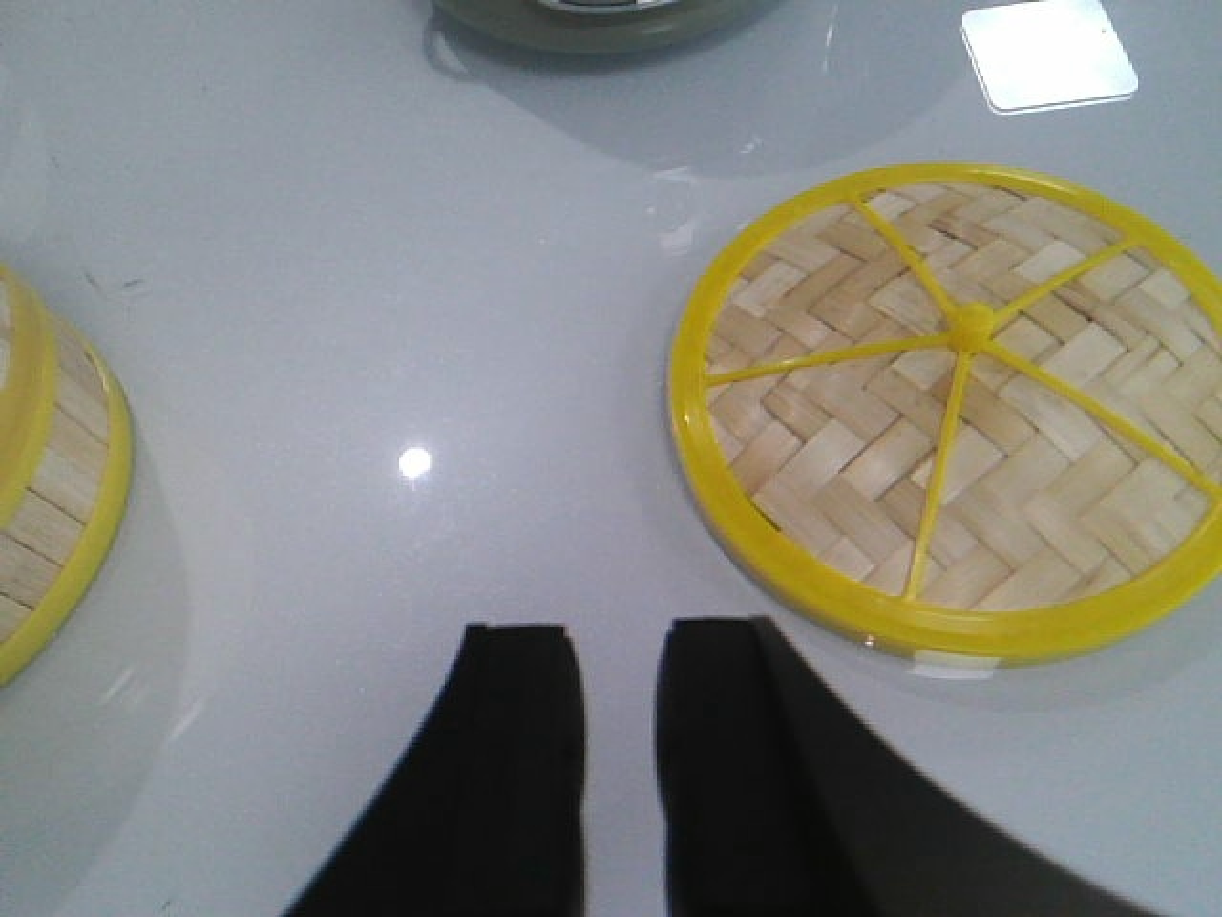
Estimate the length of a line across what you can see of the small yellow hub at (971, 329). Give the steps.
Real span: about 1.8 cm
Endpoints: (969, 351), (975, 302)
Apparent span = sqrt((975 - 969)^2 + (351 - 302)^2) = 49 px
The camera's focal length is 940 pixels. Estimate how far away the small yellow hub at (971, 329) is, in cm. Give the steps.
Distance from the camera = focal length * real span / apparent span = 940 * 1.8 / 49 = 34.5 cm
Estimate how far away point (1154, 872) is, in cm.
29.3
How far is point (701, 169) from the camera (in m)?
0.456
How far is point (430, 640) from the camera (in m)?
0.353
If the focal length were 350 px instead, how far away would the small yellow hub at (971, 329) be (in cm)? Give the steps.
Distance from the camera = focal length * real span / apparent span = 350 * 1.8 / 49 = 12.9 cm
